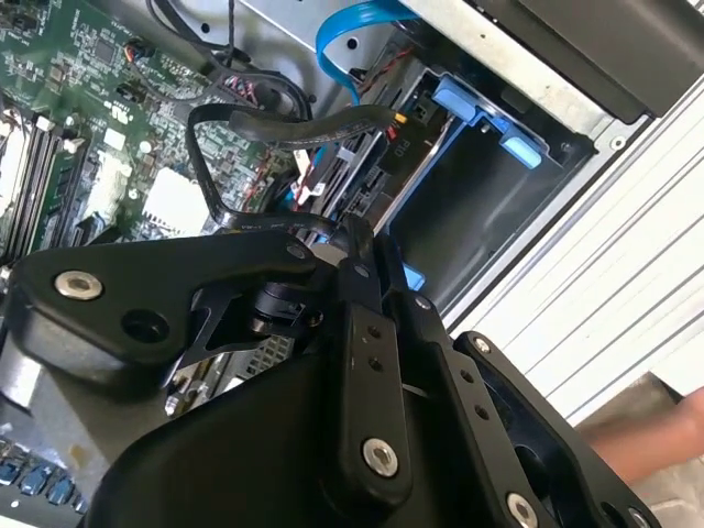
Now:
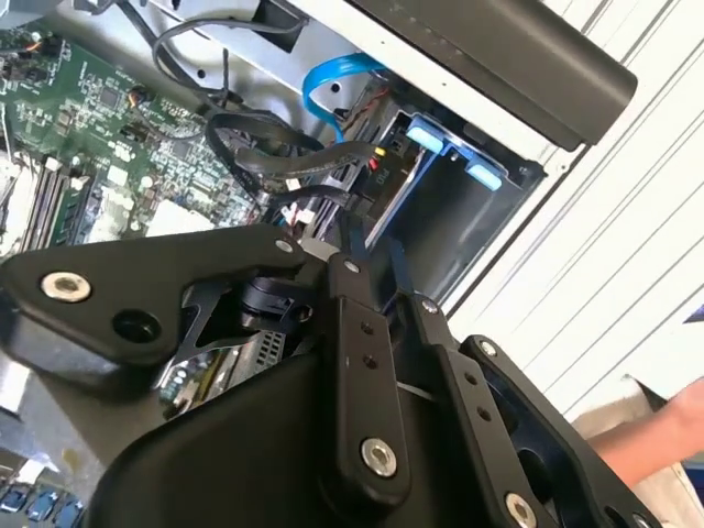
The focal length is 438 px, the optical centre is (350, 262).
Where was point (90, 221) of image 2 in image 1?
[87, 187]
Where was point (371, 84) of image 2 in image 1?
[392, 42]
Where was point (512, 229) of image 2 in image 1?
[549, 214]
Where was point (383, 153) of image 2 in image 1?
[404, 120]
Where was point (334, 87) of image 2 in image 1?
[351, 43]
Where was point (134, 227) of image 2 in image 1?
[133, 195]
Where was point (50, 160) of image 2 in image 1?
[41, 119]
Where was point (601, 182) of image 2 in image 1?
[641, 164]
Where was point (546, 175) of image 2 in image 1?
[596, 152]
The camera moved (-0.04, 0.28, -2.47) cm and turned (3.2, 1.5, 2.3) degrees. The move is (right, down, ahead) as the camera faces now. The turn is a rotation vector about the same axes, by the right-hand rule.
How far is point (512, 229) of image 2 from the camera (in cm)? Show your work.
In image 1: (549, 214)
Lens distortion: small
With the camera's turn undone = (549, 214) rotated by (-3.2, -1.5, -2.3) degrees = (533, 231)
Parallax in x = 533 − 512 = 21 px
Pixels from centre = 533 − 350 = 183 px
Depth = (focal length × move right − pixels from centre × move ahead) ÷ parallax = (438 × (-0.04) − 183 × (-2.47)) ÷ 21 = (-17.52 − (-452.01)) ÷ 21 = 434.49 ÷ 21 = 20.7 cm
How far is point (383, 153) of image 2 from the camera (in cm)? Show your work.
In image 1: (404, 120)
Lens distortion: small
With the camera's turn undone = (404, 120) rotated by (-3.2, -1.5, -2.3) degrees = (386, 145)
Parallax in y = 145 − 153 = -8 px, too small to triangulate
Depth by eye ≈ 19.3 cm
